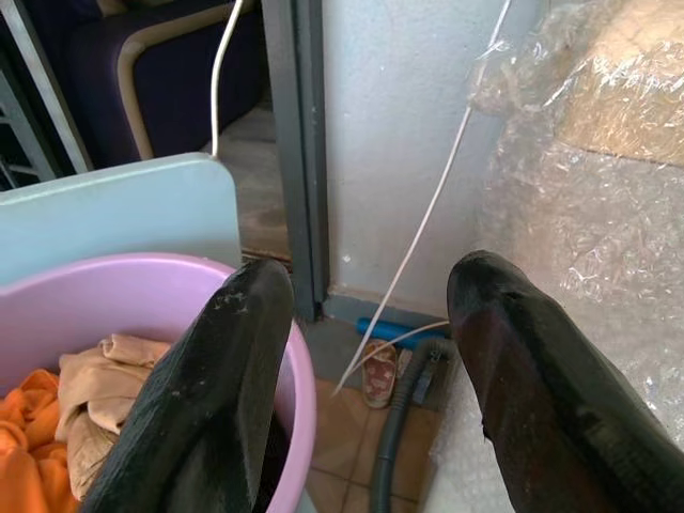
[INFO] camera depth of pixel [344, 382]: 94.4 cm
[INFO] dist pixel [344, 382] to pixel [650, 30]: 87.5 cm
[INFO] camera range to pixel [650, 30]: 15.4 cm
